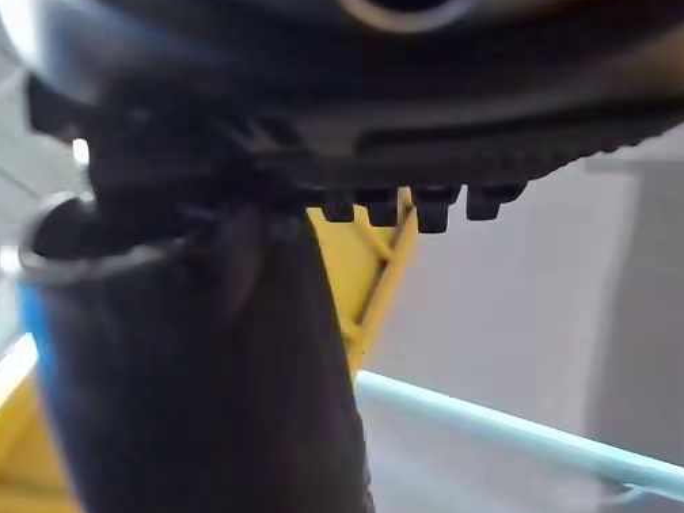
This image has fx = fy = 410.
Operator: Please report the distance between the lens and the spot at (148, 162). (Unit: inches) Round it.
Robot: 2 inches
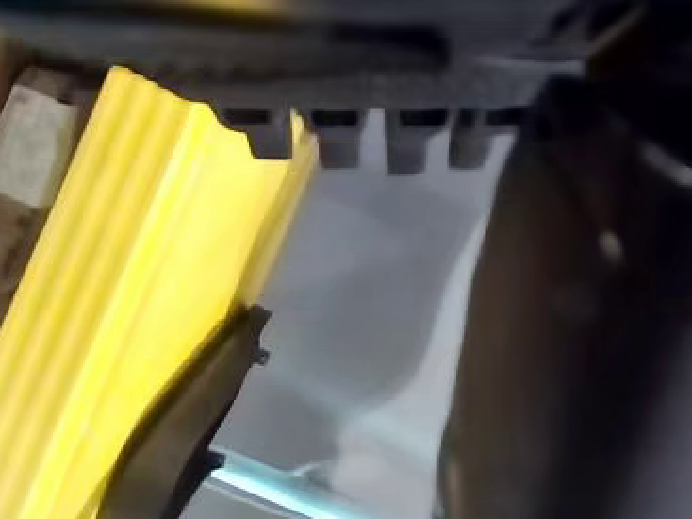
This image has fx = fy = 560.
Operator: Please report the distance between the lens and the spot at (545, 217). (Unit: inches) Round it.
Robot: 2 inches
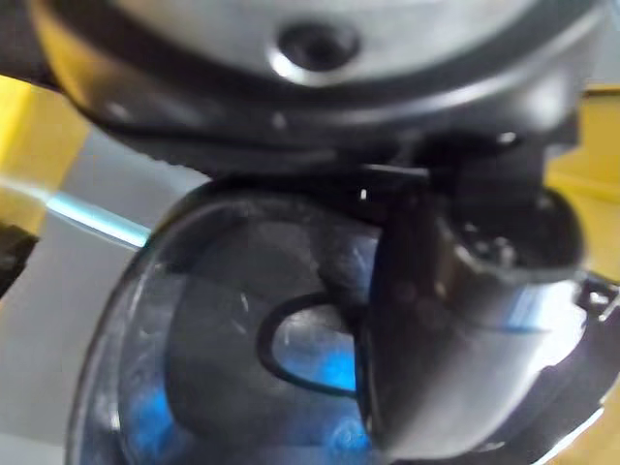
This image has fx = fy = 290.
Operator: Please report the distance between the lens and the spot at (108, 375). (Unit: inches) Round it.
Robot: 3 inches
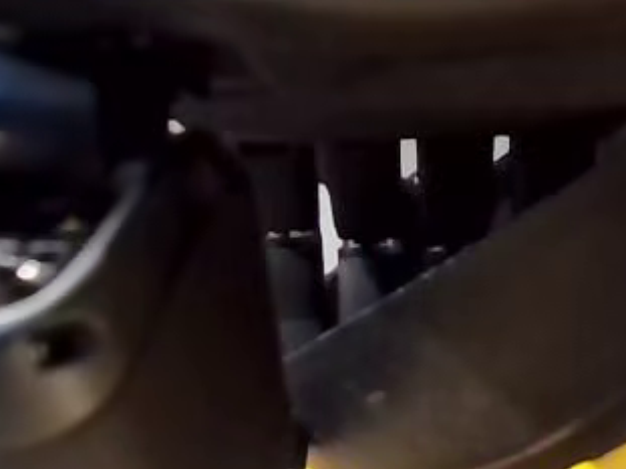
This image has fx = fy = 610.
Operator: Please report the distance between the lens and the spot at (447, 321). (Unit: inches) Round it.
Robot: 3 inches
